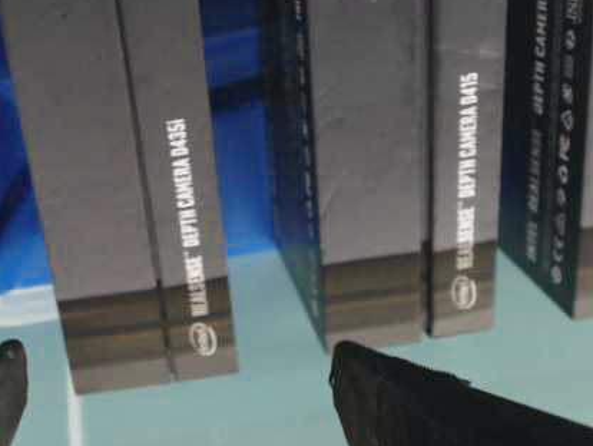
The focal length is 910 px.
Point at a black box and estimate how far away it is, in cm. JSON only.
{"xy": [466, 19], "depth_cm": 23.8}
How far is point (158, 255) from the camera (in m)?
0.262
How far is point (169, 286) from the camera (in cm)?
26.6
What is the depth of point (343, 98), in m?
0.247
